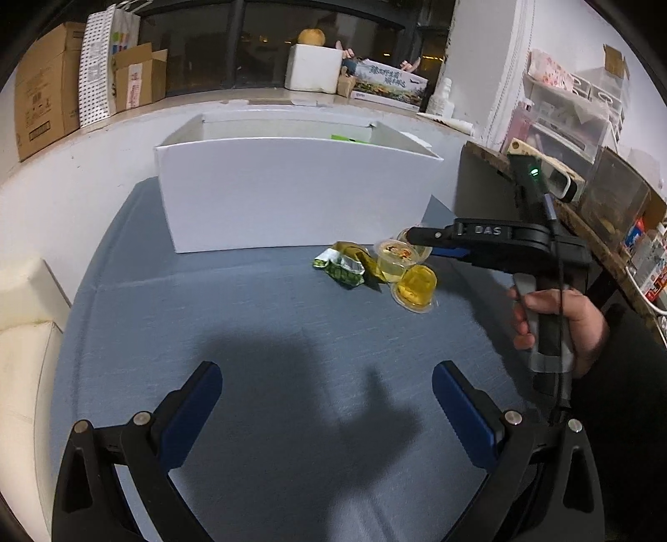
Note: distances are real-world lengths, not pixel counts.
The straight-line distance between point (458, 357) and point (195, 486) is 23cm.
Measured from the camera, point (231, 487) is 11cm away.
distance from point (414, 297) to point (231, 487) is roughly 22cm
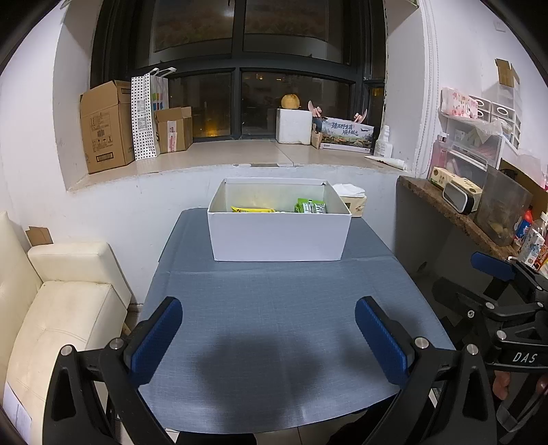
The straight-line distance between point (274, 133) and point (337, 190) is 72cm.
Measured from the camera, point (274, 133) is 111cm away.
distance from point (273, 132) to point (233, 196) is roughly 73cm
